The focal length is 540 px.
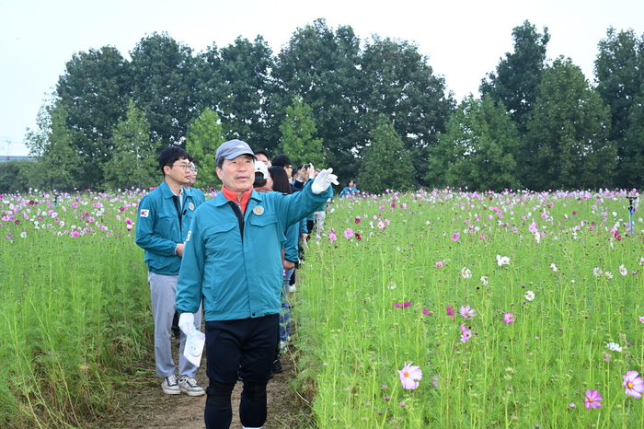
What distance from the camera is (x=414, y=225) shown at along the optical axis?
10.4 meters

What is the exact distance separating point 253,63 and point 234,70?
84.0 inches

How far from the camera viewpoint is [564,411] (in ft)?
8.75

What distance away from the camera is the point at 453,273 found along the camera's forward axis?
550 centimetres

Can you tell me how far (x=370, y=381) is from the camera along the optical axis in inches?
120

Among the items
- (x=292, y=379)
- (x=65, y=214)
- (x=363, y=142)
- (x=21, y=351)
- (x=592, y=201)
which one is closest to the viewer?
(x=21, y=351)

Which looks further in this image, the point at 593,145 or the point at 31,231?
the point at 593,145

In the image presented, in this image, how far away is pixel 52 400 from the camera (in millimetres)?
4094

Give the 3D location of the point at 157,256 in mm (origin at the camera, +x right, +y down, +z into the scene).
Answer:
(-1426, 363, 4730)

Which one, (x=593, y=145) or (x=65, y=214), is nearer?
(x=65, y=214)

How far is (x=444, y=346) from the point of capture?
304cm

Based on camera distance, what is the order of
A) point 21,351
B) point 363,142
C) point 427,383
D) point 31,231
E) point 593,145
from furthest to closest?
1. point 363,142
2. point 593,145
3. point 31,231
4. point 21,351
5. point 427,383

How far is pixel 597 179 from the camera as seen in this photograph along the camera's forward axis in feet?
116

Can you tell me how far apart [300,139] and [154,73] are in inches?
633

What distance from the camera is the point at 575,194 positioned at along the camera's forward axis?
1570cm

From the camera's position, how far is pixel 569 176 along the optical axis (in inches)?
1398

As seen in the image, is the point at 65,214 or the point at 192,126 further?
the point at 192,126

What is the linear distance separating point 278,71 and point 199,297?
43961mm

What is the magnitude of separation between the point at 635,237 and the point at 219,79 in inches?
1563

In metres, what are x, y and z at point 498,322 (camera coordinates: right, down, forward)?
(1.32, 0.81, 4.09)

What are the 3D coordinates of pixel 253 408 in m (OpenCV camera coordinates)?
(-0.40, 1.13, 3.19)

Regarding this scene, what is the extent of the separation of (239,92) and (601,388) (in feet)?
141

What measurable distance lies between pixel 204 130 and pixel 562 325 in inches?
1512
